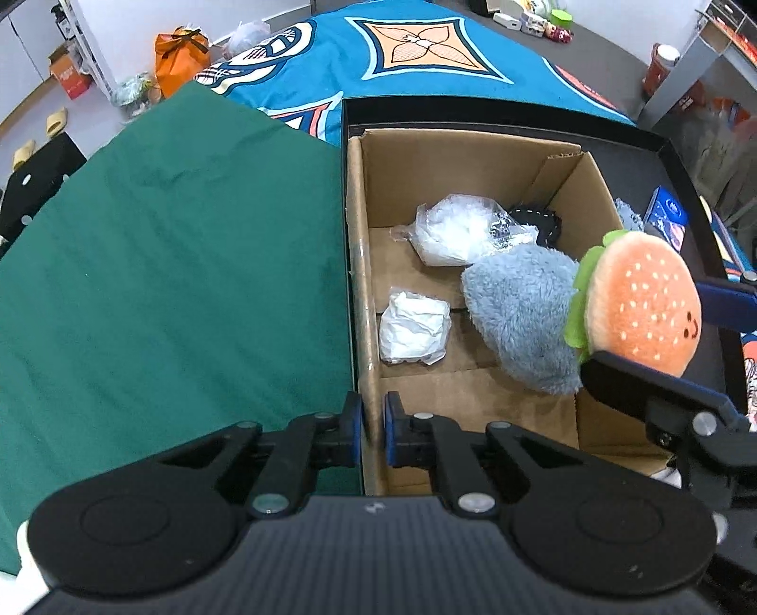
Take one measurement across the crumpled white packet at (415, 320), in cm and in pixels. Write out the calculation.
Actual size ≈ 3.9 cm
Opposite edges: (407, 362), (421, 295)
Apparent size = √((421 - 407)² + (362 - 295)²) = 68 px
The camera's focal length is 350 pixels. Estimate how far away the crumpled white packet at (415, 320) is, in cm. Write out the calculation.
Distance from the camera = focal length × actual size / apparent size = 350 × 3.9 / 68 = 20.1 cm
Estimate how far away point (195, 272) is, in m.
0.252
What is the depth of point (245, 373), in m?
0.228
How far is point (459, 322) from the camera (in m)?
0.228
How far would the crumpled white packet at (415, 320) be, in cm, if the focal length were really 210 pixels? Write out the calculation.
Distance from the camera = focal length × actual size / apparent size = 210 × 3.9 / 68 = 12.0 cm
